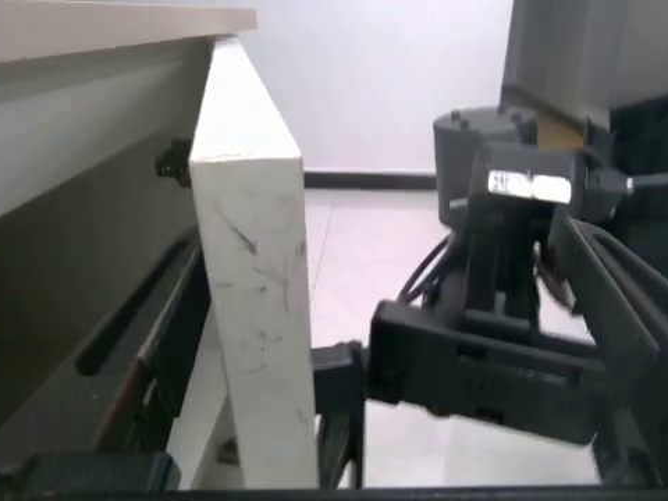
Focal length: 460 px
> How far does the camera sit from the surface at (663, 306)? Measure in inches. Digits only.
3.4
> The surface at (352, 78) is it farther from camera than the surface at (661, 305)?
Yes
> Could you estimate how far the surface at (638, 315) is from the camera? Measure in inches. Digits only.
3.4
